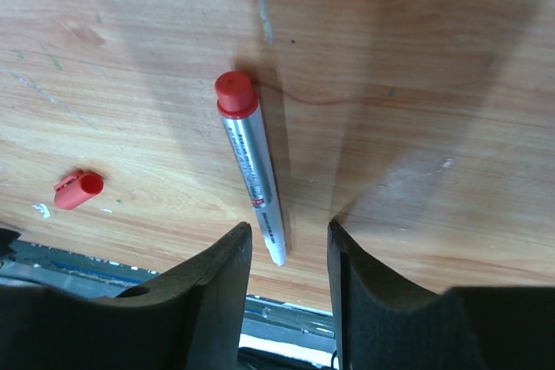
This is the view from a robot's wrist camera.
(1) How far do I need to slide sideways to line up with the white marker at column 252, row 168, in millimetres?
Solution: Left 11 mm.
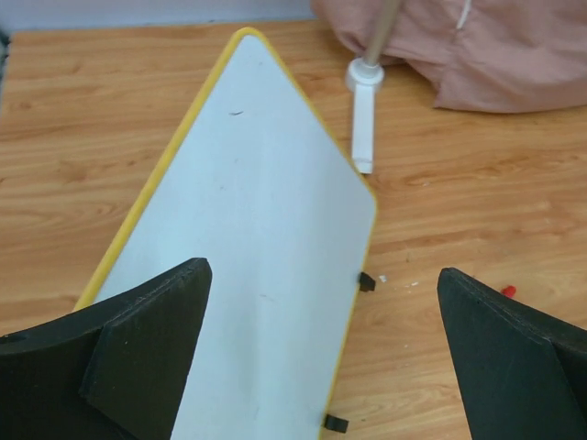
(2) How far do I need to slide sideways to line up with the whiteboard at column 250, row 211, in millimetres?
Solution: Left 61 mm.
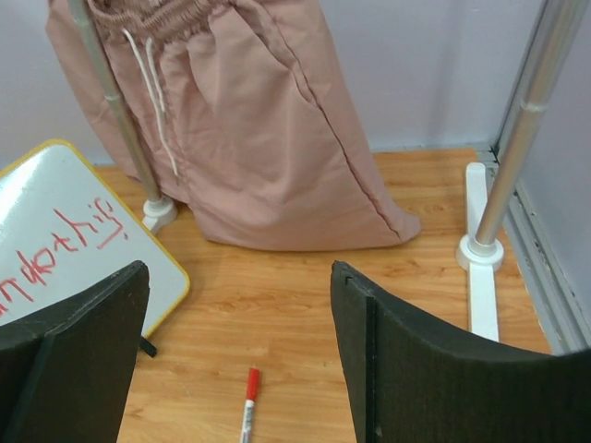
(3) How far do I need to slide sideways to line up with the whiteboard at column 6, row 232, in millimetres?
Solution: Left 291 mm.
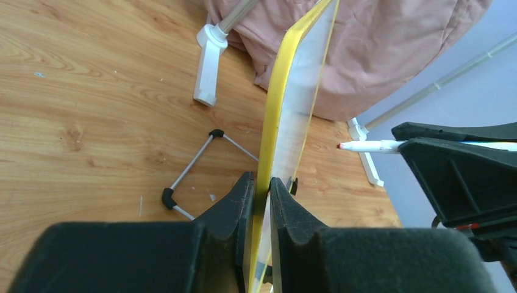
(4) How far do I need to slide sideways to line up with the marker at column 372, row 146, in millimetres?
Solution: Right 76 mm.
